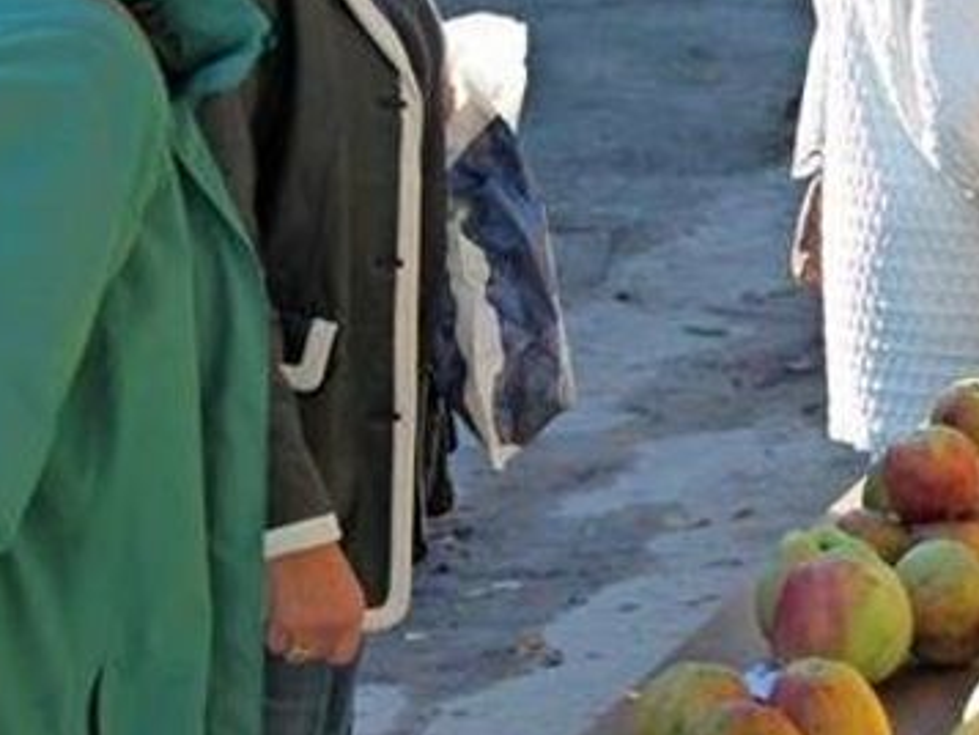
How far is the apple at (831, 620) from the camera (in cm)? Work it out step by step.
Opposite edges: (769, 620), (912, 620)
Actual size ≈ 12.4 cm
Size in pixels = 912 - 769 = 143 px
Focal length ≈ 3440 px
Depth = focal length × actual size / size in pixels = 3440 × 12.4 / 143 = 298.3 cm
